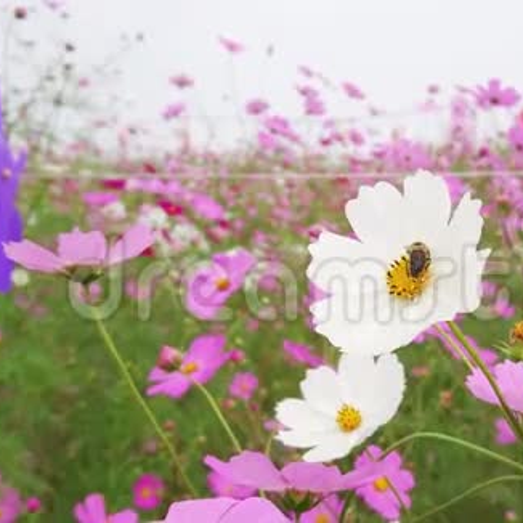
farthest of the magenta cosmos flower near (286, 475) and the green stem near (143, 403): the green stem
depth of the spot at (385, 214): 46 cm
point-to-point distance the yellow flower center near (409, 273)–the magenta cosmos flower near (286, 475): 9 cm
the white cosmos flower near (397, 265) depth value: 46 cm
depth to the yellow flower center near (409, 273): 45 cm
